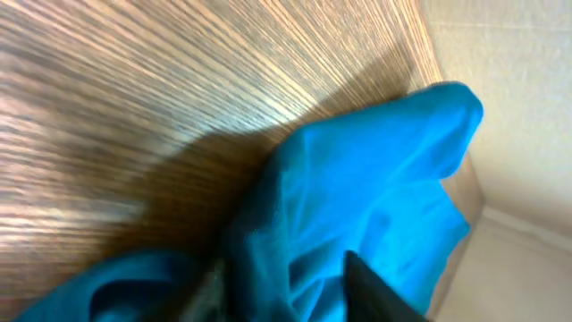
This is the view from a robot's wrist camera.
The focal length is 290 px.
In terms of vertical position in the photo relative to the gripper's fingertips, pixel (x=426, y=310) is further down.
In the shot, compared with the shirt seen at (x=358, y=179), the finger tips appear lower.
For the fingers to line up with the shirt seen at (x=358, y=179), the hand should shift 4.0 cm right.
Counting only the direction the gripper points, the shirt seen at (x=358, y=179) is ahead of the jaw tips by 6.8 cm.
